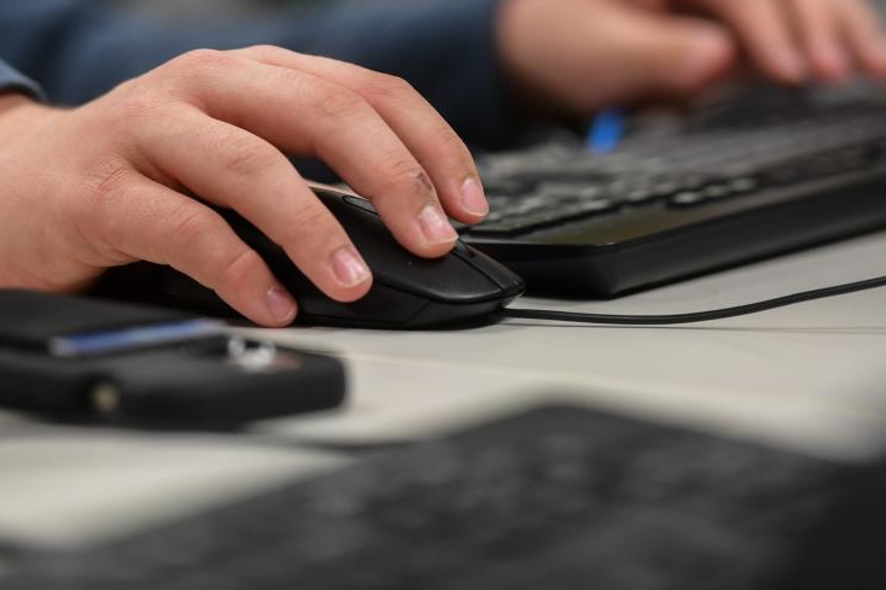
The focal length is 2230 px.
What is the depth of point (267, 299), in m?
0.641
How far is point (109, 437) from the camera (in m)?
0.525
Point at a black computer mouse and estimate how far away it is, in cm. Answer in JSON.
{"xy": [378, 308], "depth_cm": 63.5}
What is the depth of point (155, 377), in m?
0.528
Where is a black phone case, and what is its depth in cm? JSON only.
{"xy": [79, 385], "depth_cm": 53.2}
